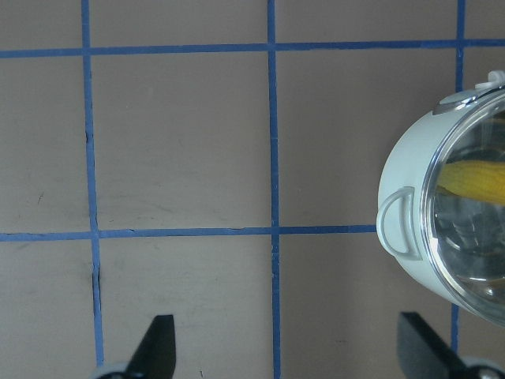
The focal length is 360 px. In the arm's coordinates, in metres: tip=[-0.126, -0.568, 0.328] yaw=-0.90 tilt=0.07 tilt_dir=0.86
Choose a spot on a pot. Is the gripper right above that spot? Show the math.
Pot: at (399, 173)
Spot straight below the gripper: (267, 224)
Offset right in the image ~ 0.143 m
Offset up in the image ~ 0.066 m
Image right, in the arm's axes = (cos(yaw), sin(yaw)) = (cos(-0.90), sin(-0.90)) = (0.622, -0.783)
Image up, in the arm's axes = (-sin(yaw), cos(yaw)) = (0.783, 0.622)
Move = offset right * image right + offset up * image up = 0.143 * (0.622, -0.783) + 0.066 * (0.783, 0.622) = (0.141, -0.071) m
New position = tip + move = (-0.126, -0.568) + (0.141, -0.071) = (0.015, -0.639) m
Distance to move = sqrt(0.141**2 + (-0.071)**2) = 0.158 m
Lined up (within 0.02 m)? 0.158 >= 0.02, so no
